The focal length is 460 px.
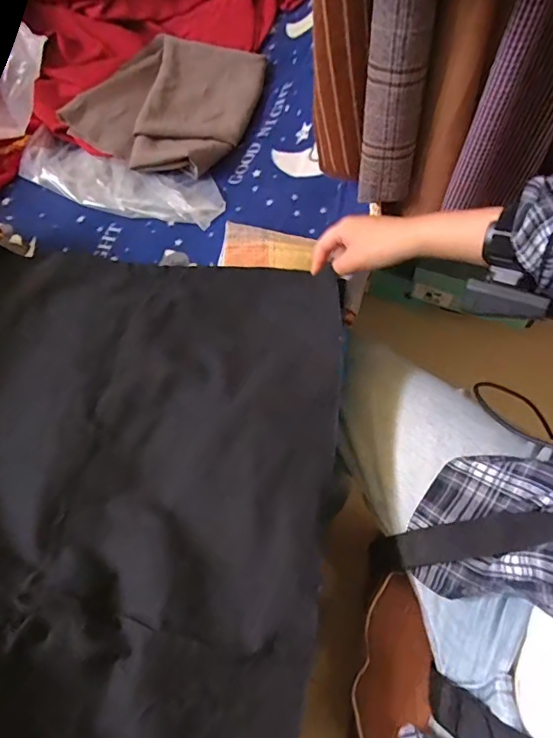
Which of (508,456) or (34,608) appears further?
(508,456)

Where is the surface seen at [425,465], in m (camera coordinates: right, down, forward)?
(0.144, 0.093, 0.447)

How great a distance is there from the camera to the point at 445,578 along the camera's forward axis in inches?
15.78

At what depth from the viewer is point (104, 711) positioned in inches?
14.01

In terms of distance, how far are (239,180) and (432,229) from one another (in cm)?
37.3

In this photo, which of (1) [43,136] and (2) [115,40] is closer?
(1) [43,136]

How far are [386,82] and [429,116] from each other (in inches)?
3.68

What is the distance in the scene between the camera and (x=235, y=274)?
1.811 feet

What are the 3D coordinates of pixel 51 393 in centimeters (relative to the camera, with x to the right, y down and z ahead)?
(-24.1, 2.6, 49.6)

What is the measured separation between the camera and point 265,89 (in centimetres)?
81.4

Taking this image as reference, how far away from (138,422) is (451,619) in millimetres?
344

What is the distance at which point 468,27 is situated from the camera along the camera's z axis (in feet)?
1.412

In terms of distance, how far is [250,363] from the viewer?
0.504m

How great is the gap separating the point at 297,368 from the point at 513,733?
338 millimetres

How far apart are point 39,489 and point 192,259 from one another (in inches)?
13.95

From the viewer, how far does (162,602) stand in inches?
14.71

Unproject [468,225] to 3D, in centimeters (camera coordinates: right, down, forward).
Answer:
(16.5, -12.4, 39.9)

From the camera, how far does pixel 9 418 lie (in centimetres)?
48.4

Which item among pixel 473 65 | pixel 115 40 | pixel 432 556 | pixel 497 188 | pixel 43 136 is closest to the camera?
pixel 432 556

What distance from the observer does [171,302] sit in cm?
53.7

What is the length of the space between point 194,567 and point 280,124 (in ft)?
2.180

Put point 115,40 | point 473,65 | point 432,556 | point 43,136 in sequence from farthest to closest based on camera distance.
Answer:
point 115,40 > point 43,136 > point 473,65 > point 432,556

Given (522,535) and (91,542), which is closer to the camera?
(522,535)
